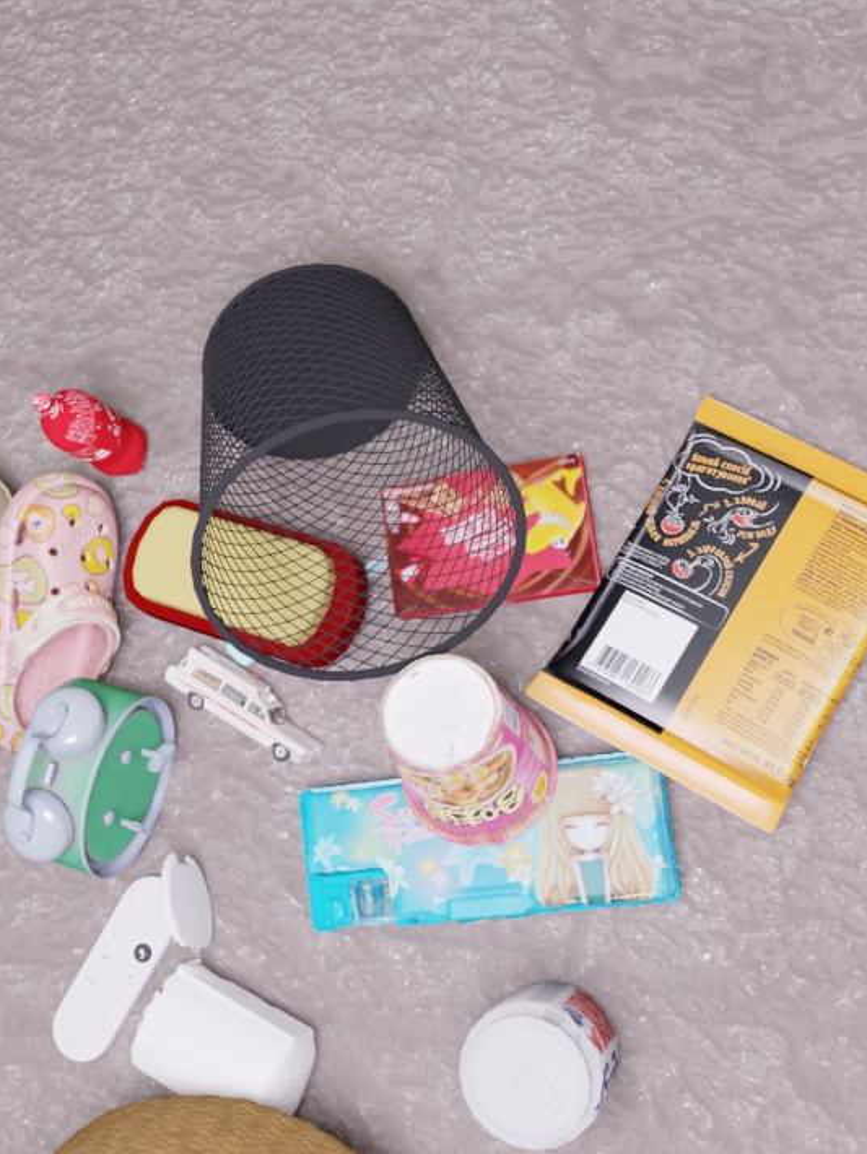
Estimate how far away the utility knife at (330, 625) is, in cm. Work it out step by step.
Edges: (261, 654), (363, 565)
Actual span parallel to the image plane ≈ 9.1 cm
Span in pixels = √((363 - 261)² + (654 - 565)²) = 135 px
Focal length ≈ 1490 px
Distance from the camera = focal length × actual span / span in pixels = 1490 × 9.1 / 135 = 100.4 cm
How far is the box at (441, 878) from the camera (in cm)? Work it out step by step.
Edges: (304, 864), (672, 826)
Actual span parallel to the image plane ≈ 23.0 cm
Span in pixels = √((672 - 304)² + (864 - 826)²) = 370 px
Distance from the camera = focal length × actual span / span in pixels = 1490 × 23.0 / 370 = 92.6 cm
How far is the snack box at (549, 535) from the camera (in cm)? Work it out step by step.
Edges: (387, 546), (591, 514)
Actual span parallel to the image plane ≈ 13.4 cm
Span in pixels = √((591 - 387)² + (546 - 514)²) = 206 px
Distance from the camera = focal length × actual span / span in pixels = 1490 × 13.4 / 206 = 96.9 cm
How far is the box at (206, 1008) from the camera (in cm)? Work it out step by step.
Edges: (193, 857), (193, 1094)
Actual span parallel to the image plane ≈ 15.1 cm
Span in pixels = 1094 - 857 = 237 px
Distance from the camera = focal length × actual span / span in pixels = 1490 × 15.1 / 237 = 94.9 cm
